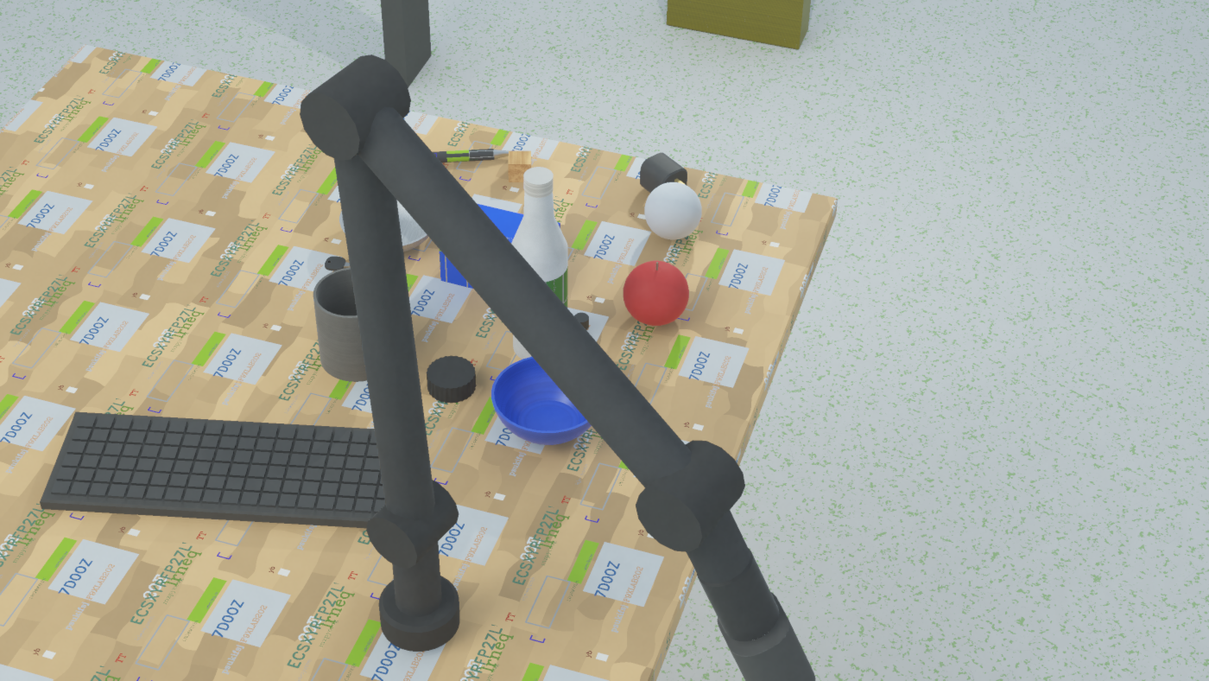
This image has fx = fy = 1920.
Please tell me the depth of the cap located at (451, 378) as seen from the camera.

Around 203 centimetres

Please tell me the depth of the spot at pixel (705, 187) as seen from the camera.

Around 233 centimetres

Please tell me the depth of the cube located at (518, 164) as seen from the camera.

Around 231 centimetres

